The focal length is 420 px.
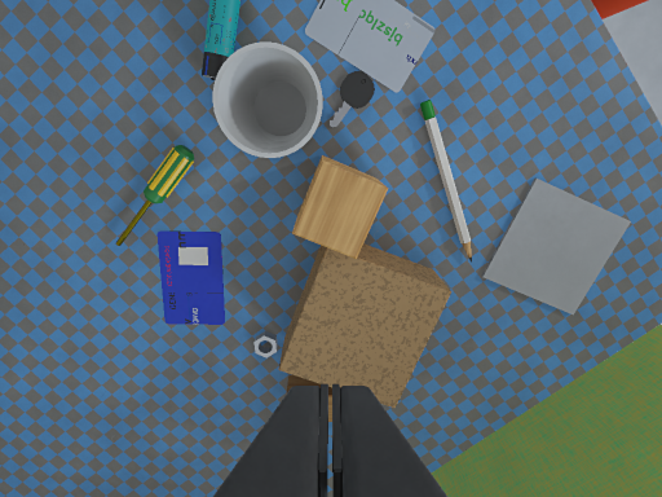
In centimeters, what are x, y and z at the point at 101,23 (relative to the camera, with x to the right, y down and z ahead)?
(-17.3, -16.9, 31.5)

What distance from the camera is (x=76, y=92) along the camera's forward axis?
1.072 feet

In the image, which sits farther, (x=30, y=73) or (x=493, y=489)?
(x=493, y=489)

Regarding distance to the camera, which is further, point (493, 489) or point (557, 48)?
point (493, 489)

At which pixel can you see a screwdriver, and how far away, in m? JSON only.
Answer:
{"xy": [163, 181], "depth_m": 0.329}

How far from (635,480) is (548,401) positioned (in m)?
0.174

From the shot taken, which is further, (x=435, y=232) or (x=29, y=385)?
(x=29, y=385)

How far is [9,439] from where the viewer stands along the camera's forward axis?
408mm

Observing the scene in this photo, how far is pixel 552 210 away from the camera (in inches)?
13.95

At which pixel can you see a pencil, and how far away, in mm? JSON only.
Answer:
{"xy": [446, 175], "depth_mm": 341}

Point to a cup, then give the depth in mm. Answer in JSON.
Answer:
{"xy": [268, 100], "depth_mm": 327}

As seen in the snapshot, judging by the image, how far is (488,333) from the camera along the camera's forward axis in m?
0.388

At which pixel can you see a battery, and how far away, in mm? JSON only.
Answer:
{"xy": [220, 35], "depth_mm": 299}

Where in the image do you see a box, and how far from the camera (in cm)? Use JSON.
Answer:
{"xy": [363, 321], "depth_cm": 32.1}

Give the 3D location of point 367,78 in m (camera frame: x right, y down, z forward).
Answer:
(0.029, -0.132, 0.325)

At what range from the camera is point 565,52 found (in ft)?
1.068

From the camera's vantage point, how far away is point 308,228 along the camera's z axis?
0.287 metres

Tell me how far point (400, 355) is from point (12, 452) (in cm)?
39.5

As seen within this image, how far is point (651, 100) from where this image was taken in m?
1.076

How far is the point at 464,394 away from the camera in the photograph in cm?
40.4

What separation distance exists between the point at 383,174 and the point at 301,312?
0.432 ft

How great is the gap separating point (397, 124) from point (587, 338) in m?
0.267

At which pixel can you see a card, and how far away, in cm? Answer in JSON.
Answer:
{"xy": [373, 36], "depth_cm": 31.9}
